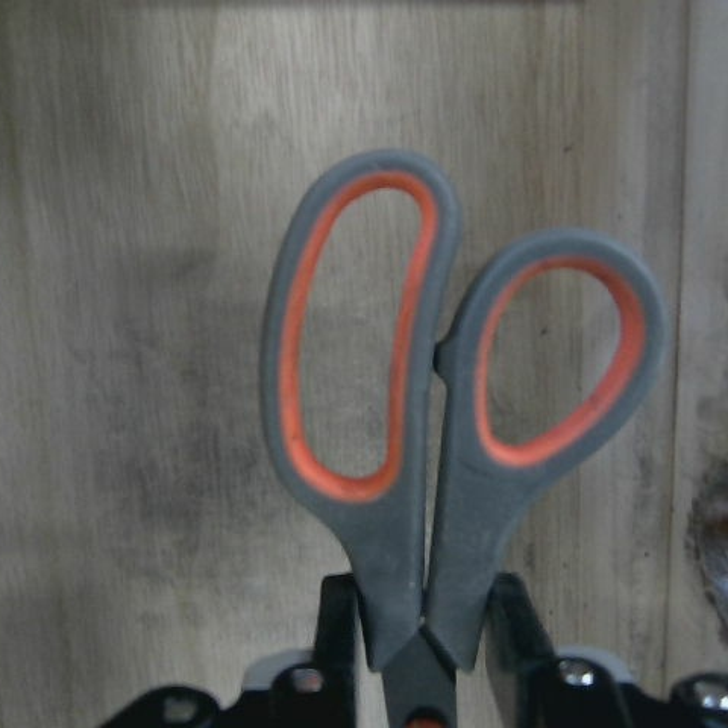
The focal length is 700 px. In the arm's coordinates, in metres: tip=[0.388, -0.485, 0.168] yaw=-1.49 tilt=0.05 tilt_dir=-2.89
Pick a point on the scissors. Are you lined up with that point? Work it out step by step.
Scissors: at (457, 410)
Where the gripper would land: (421, 619)
Error right in the picture ≈ 0.006 m
Error up in the picture ≈ 0.053 m
Picture right, in the arm's axes = (cos(yaw), sin(yaw)) = (cos(-1.49), sin(-1.49)) = (0.081, -0.997)
Picture up, in the arm's axes = (-sin(yaw), cos(yaw)) = (0.997, 0.081)
Move = error right · picture right + error up · picture up = 0.006 · (0.081, -0.997) + 0.053 · (0.997, 0.081) = (0.053, -0.002) m
Target = tip + move = (0.388, -0.485) + (0.053, -0.002) = (0.441, -0.487) m
Distance to move = √(0.053² + (-0.002)²) = 0.053 m
Lined up (within 0.02 m)? 0.053 ≥ 0.02, so no
